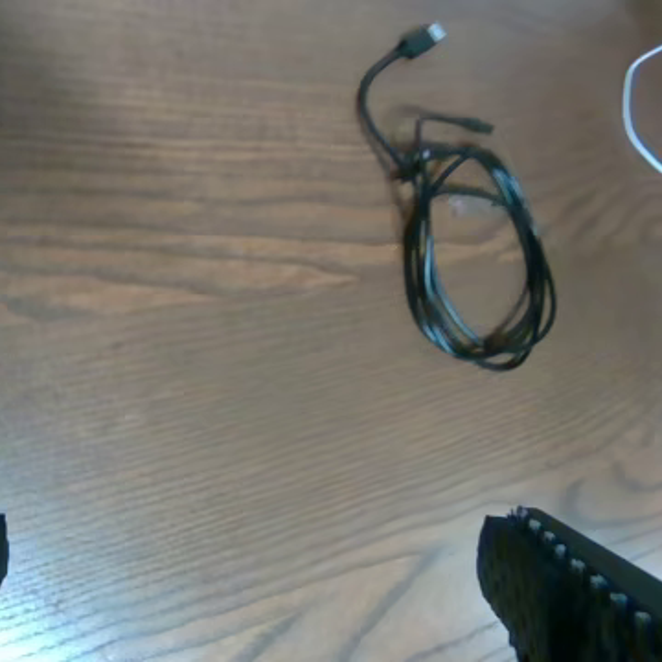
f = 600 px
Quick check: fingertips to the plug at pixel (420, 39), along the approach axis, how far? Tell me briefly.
40.9 centimeters more.

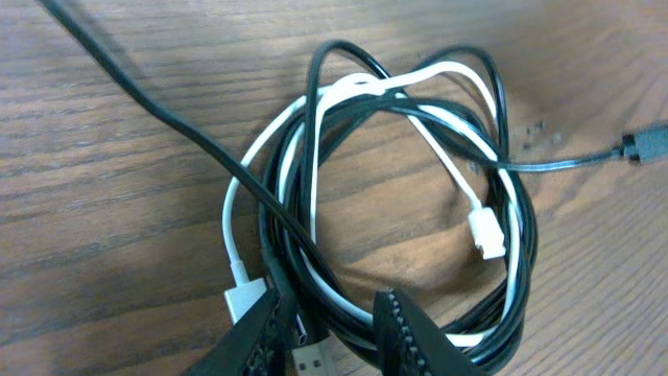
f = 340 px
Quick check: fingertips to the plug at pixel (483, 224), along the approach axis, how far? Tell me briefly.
5.8 centimeters more.

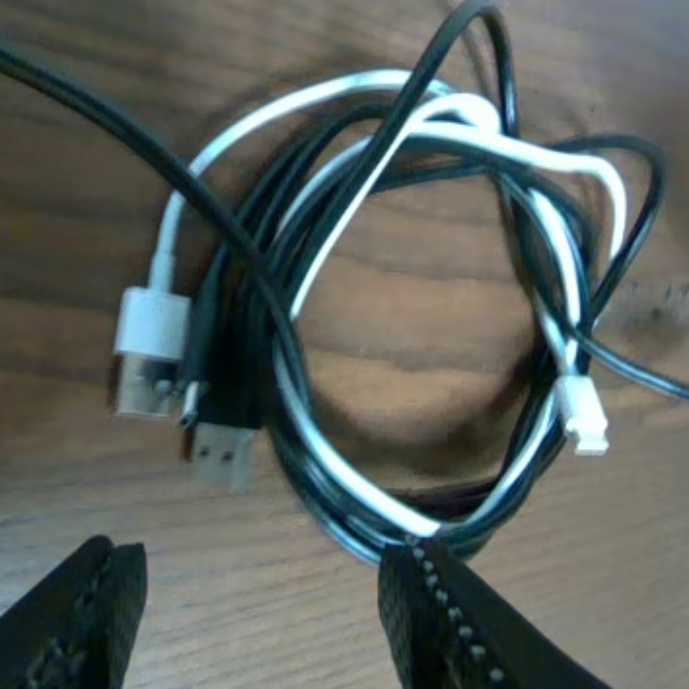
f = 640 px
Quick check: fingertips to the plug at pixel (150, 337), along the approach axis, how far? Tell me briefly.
4.8 centimeters more.

